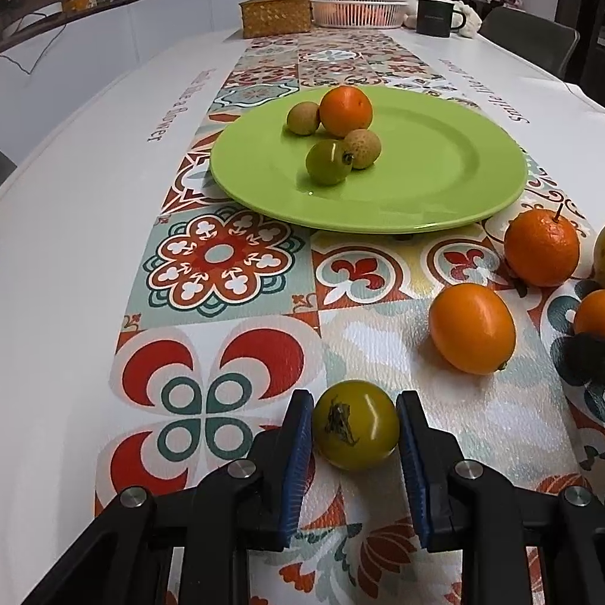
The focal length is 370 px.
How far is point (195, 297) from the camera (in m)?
0.167
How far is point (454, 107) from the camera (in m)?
0.279
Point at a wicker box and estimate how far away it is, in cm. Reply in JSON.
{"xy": [267, 16], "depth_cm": 61.3}
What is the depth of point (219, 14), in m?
1.286
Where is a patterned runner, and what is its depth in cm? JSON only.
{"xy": [274, 308], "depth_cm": 16.4}
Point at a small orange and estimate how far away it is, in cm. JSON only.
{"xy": [472, 330], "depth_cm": 12.6}
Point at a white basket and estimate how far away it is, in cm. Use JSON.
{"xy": [336, 10], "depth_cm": 67.0}
